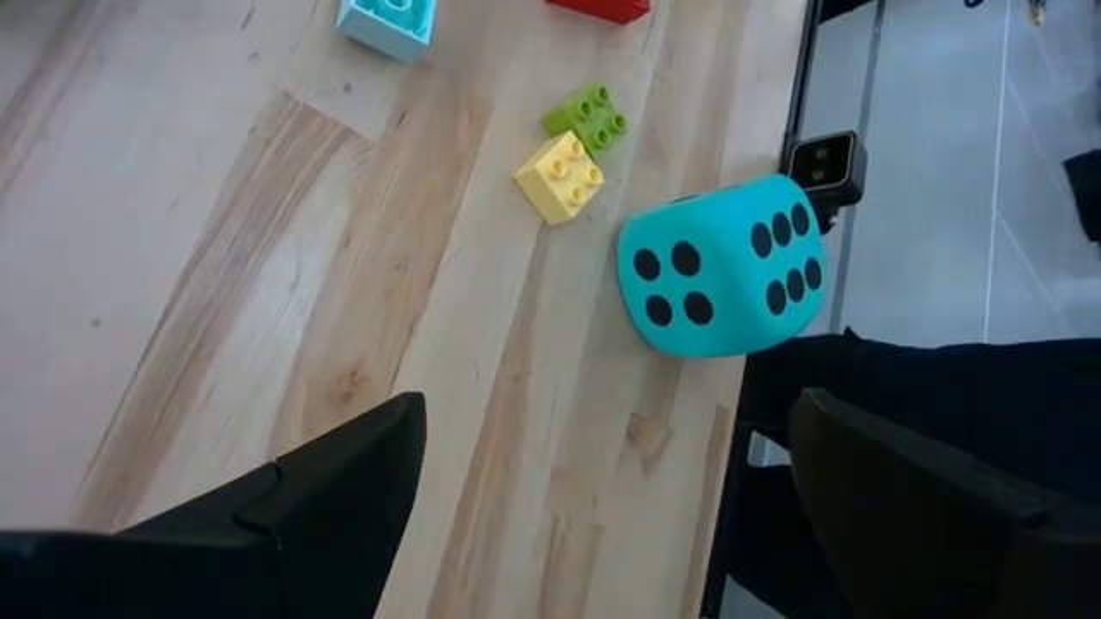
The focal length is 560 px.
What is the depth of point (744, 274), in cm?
25.3
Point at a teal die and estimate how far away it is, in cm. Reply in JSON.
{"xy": [723, 263], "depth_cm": 25.5}
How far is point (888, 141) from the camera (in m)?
2.572
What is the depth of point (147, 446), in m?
0.180
